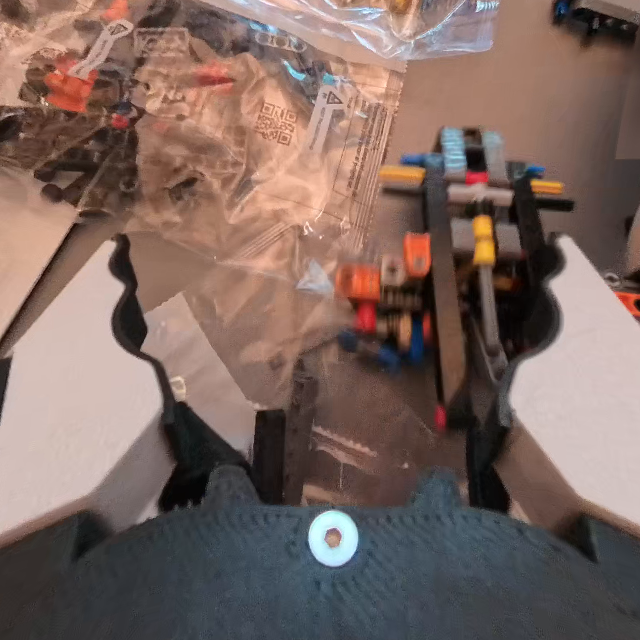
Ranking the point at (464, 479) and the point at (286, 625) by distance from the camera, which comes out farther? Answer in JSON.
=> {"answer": "point at (464, 479)"}
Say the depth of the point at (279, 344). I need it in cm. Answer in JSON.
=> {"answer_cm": 16.0}
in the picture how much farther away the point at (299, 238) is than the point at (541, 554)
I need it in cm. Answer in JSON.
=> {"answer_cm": 11.2}
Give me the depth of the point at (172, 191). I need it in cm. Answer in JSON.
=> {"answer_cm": 16.1}
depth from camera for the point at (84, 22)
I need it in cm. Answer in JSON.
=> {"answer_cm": 16.7}
